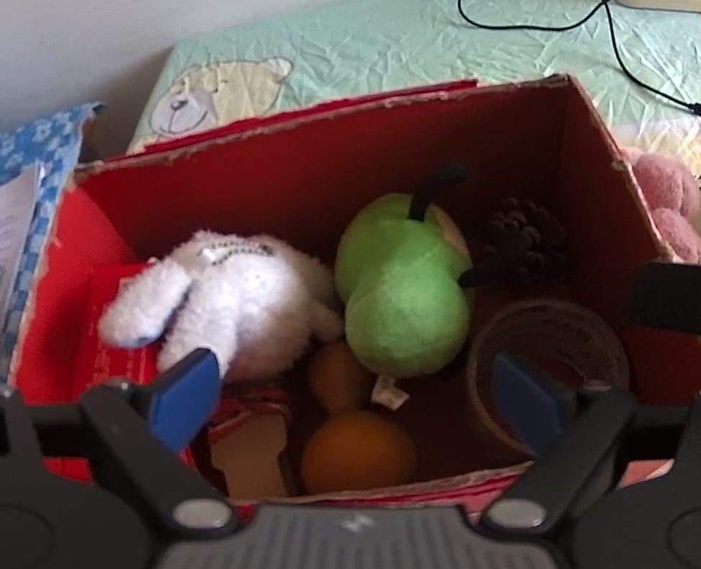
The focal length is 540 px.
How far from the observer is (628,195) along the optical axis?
207mm

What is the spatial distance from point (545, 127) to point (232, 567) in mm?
276

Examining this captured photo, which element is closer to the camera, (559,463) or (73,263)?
(559,463)

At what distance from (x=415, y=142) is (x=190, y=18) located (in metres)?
0.45

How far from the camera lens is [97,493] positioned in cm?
6.3

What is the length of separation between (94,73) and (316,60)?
342mm

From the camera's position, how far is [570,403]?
0.10 metres

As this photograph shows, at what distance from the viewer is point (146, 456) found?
7.5cm

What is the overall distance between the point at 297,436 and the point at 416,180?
0.522ft

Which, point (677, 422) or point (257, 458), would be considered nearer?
point (677, 422)

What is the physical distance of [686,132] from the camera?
37.2 centimetres

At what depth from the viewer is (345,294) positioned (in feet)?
0.91

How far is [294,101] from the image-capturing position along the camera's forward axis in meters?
0.48

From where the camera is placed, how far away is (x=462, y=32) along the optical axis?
0.49 meters

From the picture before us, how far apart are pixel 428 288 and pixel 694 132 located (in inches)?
12.49

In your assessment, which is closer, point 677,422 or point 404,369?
point 677,422

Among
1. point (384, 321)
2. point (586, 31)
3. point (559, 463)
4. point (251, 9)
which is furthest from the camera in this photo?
point (251, 9)

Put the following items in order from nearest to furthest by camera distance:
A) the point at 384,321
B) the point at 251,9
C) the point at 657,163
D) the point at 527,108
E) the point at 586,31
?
the point at 384,321, the point at 527,108, the point at 657,163, the point at 586,31, the point at 251,9

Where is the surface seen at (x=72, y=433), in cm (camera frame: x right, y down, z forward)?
(-5.2, 2.9, 8.9)

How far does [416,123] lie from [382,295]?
101mm

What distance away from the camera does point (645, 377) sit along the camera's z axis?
0.714 ft

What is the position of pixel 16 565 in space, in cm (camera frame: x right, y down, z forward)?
(-3.9, 3.4, 4.7)

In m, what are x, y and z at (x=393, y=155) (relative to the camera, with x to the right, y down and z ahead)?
(0.023, -0.070, 0.289)
